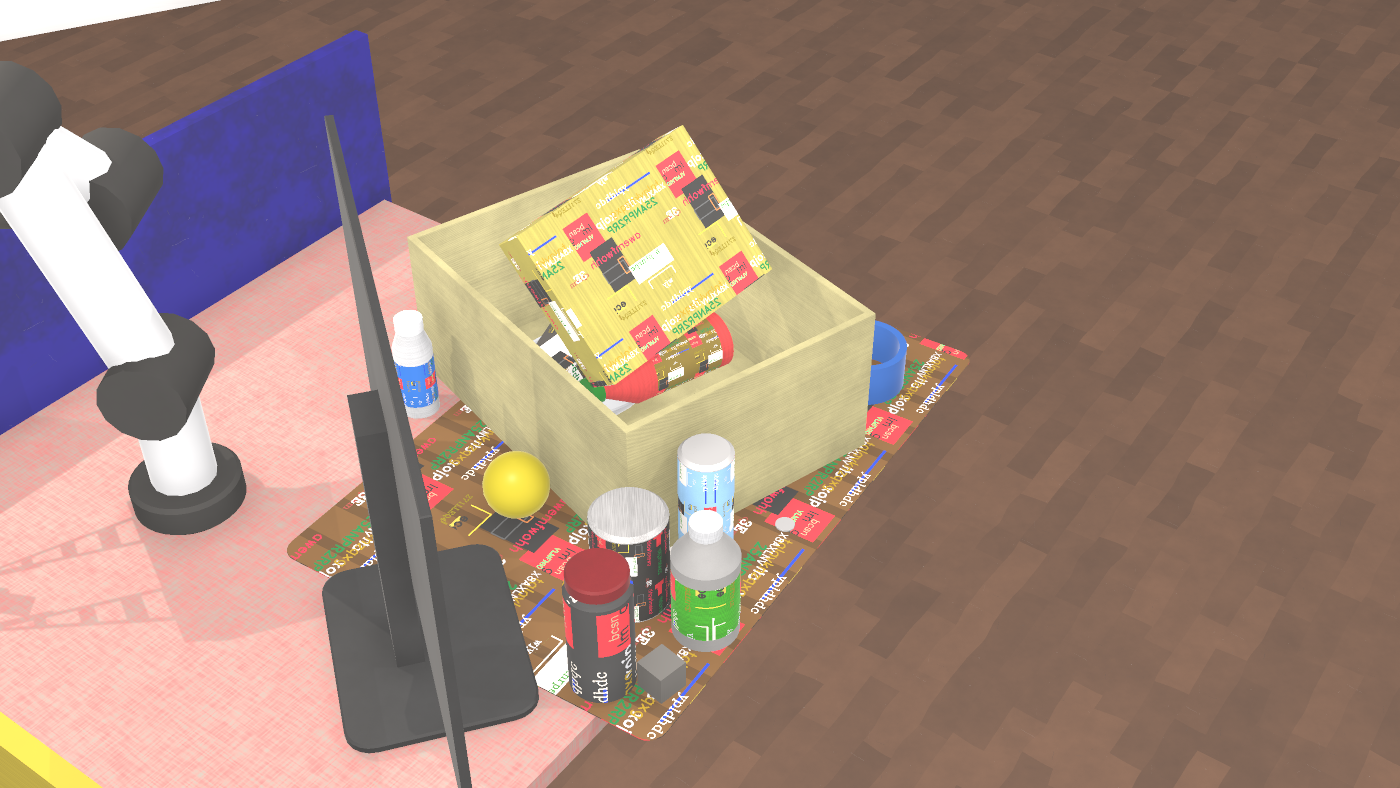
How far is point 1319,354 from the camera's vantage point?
109.65 inches

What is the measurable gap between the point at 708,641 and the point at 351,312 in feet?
2.200

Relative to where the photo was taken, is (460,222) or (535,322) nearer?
(460,222)

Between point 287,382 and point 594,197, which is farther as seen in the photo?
point 287,382

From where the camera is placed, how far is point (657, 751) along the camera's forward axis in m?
2.108

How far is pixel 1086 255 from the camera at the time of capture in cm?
302.9

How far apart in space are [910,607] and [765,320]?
2.502 feet

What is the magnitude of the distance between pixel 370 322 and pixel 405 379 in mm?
467

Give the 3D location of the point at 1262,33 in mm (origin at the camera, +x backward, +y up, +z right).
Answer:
(-3765, 863, 1346)

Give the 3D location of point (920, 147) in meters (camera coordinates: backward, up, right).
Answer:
(-3.348, 0.525, 0.469)

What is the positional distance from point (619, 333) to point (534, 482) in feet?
0.547

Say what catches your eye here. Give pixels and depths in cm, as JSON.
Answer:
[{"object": "can", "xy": [706, 479], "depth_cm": 143.2}]

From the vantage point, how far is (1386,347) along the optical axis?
110.27 inches

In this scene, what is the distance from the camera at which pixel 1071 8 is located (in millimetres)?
3872

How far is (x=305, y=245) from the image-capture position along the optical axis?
1.944 metres

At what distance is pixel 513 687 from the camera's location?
1385 millimetres

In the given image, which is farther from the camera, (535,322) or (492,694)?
(535,322)

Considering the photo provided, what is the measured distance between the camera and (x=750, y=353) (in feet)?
5.760
